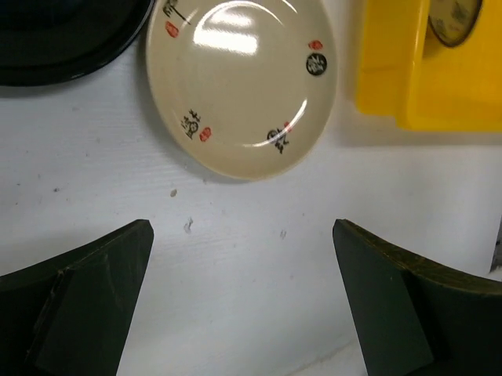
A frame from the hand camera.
If a crop mistakenly cut the part of the black plate @ 56,42 out of the photo, which half was removed, right or left?
A) right B) left
B)

If this photo were rotated a quarter turn clockwise, which part would the black plate @ 56,42 end up in, top or bottom?
A) top B) bottom
A)

